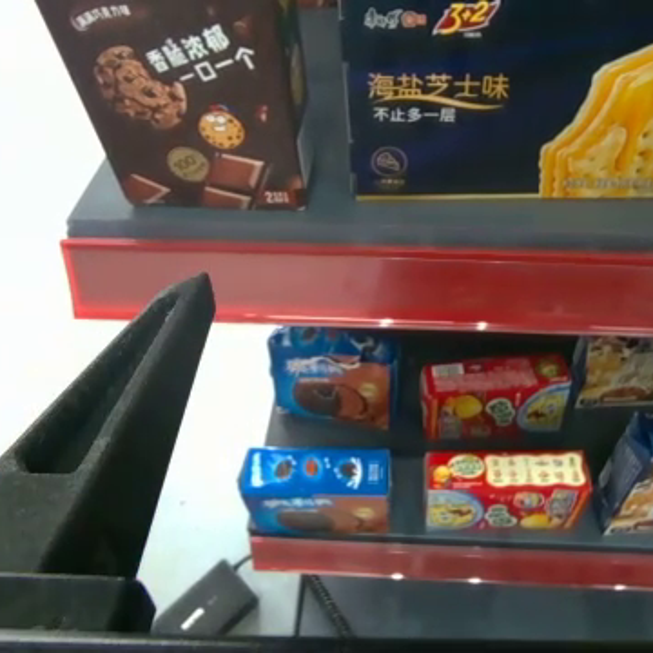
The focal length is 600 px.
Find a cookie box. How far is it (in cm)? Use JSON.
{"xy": [314, 490], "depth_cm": 53.2}
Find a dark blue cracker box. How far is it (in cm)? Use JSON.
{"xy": [525, 98], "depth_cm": 25.0}
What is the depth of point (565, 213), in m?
0.282
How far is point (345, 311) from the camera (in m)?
0.296
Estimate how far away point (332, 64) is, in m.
0.358
